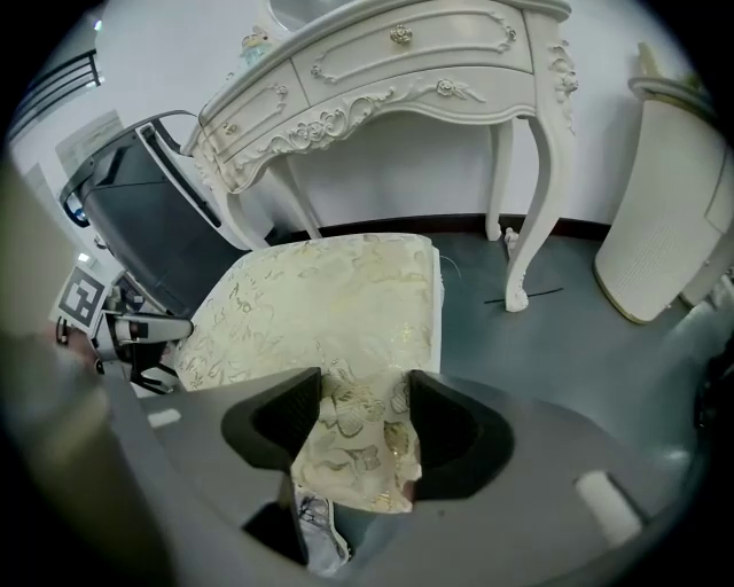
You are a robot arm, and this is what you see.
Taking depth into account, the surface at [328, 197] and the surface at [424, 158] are 492 mm apart.
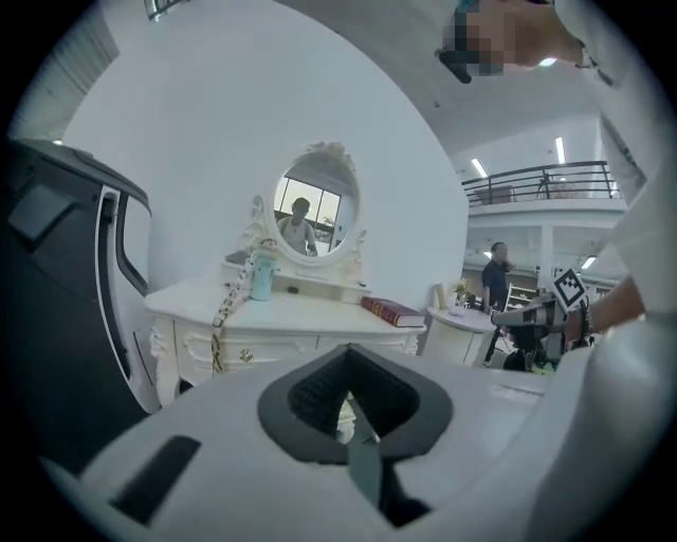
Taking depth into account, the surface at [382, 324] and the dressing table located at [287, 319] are 340 mm apart.
